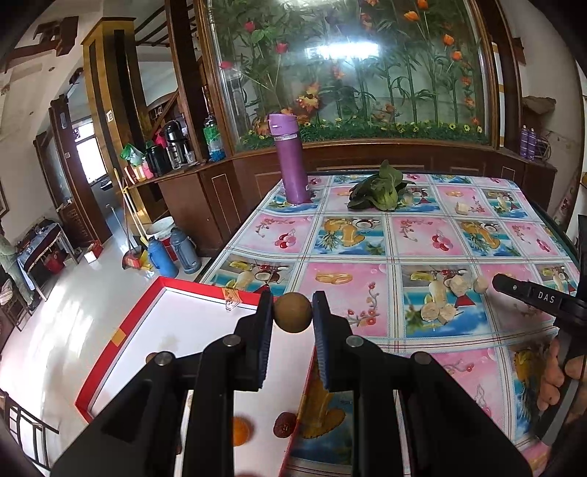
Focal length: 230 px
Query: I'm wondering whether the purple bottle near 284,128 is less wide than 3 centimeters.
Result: No
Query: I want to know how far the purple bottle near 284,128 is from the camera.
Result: The depth is 45.0 centimeters.
